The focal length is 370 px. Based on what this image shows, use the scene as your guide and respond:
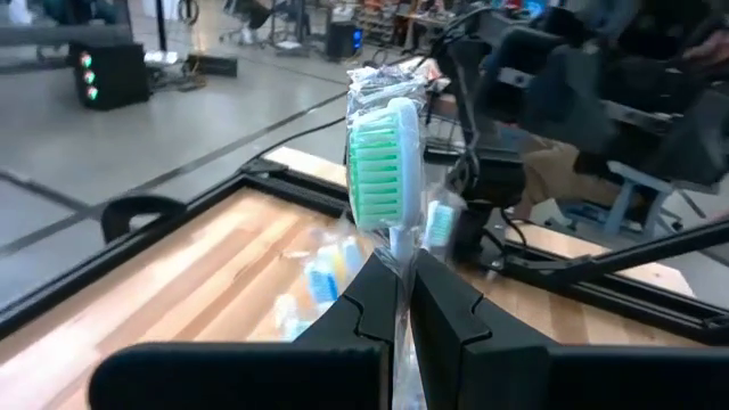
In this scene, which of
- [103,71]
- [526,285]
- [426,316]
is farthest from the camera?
[103,71]

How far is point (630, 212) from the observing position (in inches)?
65.75

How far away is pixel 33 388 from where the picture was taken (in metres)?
0.299

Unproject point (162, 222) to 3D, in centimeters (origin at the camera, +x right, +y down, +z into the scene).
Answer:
(-26.7, 1.9, 48.0)

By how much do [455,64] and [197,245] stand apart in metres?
0.451

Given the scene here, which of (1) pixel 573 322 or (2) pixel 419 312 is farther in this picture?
(1) pixel 573 322

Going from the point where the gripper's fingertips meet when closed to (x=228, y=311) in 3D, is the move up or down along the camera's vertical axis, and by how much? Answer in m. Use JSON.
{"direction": "down", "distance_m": 0.093}

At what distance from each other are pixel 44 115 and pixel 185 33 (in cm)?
228.3

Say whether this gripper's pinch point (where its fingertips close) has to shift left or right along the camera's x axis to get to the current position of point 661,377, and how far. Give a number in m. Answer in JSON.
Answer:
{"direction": "right", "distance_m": 0.018}

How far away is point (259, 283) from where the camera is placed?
443 millimetres

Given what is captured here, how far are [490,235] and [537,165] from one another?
135.4 cm

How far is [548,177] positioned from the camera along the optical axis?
5.659 feet

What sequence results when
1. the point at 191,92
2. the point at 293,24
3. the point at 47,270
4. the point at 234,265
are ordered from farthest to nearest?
the point at 293,24, the point at 191,92, the point at 47,270, the point at 234,265

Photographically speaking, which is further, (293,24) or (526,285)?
(293,24)

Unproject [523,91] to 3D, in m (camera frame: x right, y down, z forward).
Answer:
(0.113, -0.084, 0.264)

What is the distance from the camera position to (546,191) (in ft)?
5.788

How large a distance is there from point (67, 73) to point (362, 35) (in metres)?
3.292

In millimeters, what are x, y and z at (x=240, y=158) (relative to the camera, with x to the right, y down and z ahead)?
(-908, -355, 2656)

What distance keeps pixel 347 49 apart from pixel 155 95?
257.7 cm

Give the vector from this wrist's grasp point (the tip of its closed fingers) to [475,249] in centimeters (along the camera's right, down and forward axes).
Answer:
(14.7, 4.2, 42.5)

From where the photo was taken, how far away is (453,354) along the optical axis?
62mm

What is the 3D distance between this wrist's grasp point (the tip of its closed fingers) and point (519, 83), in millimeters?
213

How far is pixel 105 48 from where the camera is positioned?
9.274ft

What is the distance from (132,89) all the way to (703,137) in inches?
148.66

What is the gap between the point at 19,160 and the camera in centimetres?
215.6

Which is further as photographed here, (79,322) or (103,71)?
(103,71)

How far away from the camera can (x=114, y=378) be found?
0.114 ft
